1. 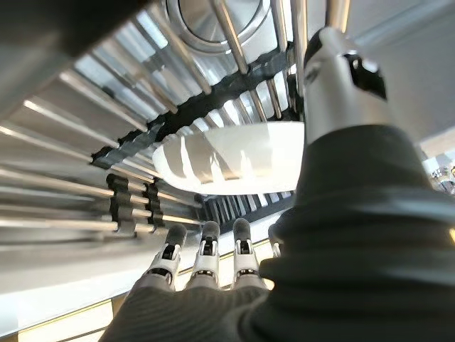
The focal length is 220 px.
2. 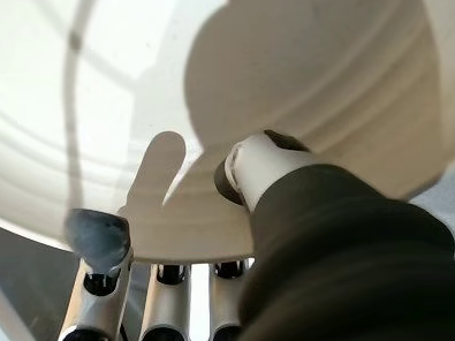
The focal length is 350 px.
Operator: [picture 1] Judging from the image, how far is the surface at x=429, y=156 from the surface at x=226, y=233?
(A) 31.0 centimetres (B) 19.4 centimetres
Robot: (A)
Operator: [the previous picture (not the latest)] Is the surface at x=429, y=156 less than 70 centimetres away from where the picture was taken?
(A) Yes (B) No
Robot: (A)
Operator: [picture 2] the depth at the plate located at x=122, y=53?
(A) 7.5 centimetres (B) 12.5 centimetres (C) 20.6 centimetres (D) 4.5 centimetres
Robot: (B)
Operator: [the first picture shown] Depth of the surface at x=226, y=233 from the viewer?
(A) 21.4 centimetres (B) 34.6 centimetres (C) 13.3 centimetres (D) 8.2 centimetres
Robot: (B)
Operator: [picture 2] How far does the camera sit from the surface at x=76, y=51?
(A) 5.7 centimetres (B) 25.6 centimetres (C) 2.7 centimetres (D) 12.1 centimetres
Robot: (D)
